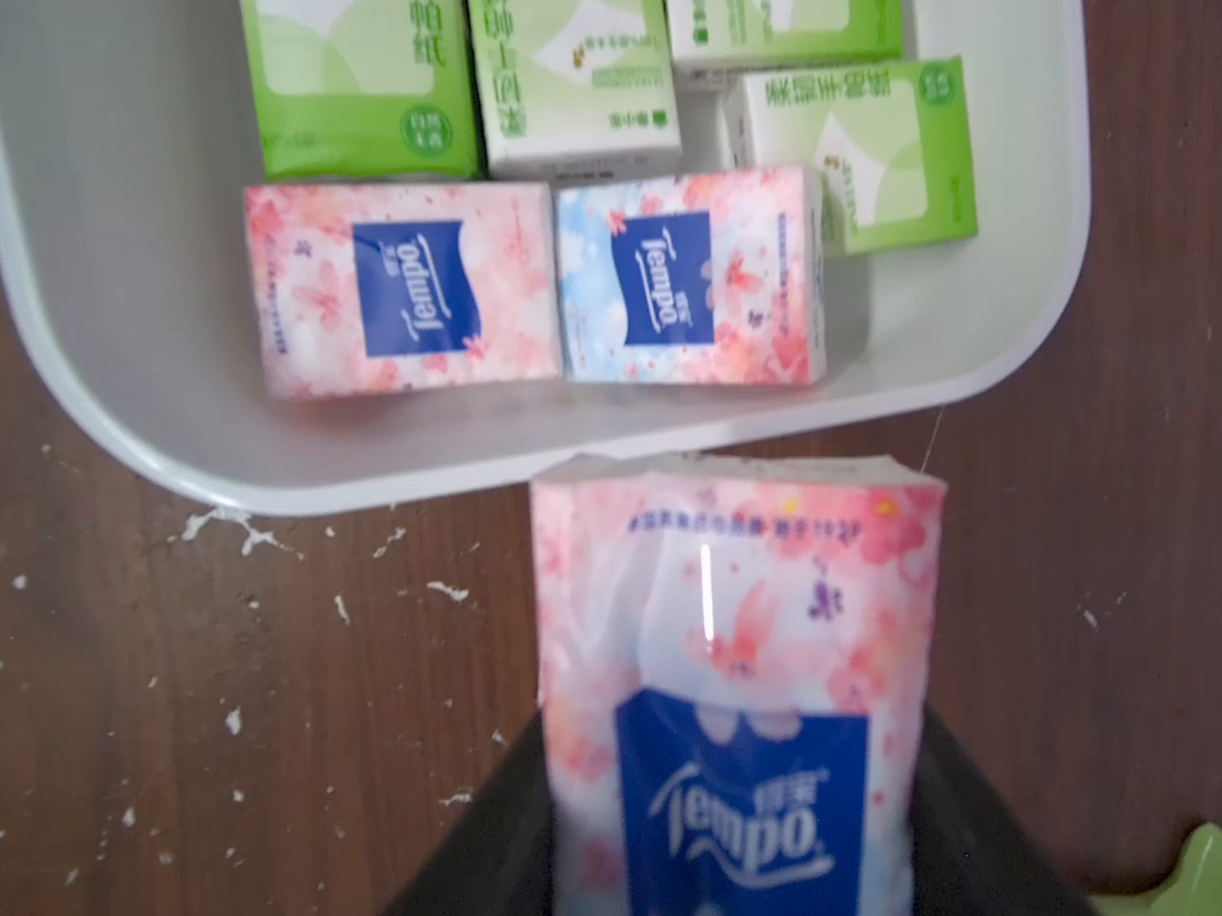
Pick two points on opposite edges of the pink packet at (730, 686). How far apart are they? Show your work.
Physical span: about 4.4 cm
Edge pixels: (540, 686), (926, 686)
Span in the image = 926 - 540 = 386 px
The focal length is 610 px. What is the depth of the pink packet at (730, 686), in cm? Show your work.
Distance from the camera = focal length * physical span / span in the image = 610 * 4.4 / 386 = 7.0 cm
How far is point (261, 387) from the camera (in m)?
0.161
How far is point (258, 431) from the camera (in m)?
0.156
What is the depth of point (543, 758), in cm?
8.0
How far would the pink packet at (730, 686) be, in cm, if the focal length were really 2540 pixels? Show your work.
Distance from the camera = focal length * physical span / span in the image = 2540 * 4.4 / 386 = 29.0 cm
